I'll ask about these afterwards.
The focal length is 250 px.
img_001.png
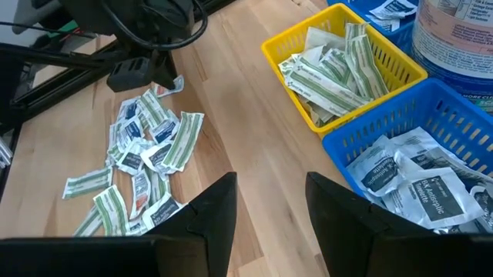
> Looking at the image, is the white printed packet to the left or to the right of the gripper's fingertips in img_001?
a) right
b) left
a) right
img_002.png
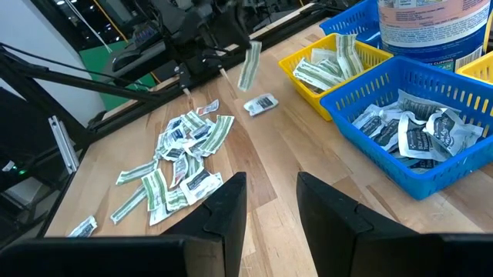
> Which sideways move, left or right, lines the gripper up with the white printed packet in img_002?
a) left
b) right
b) right
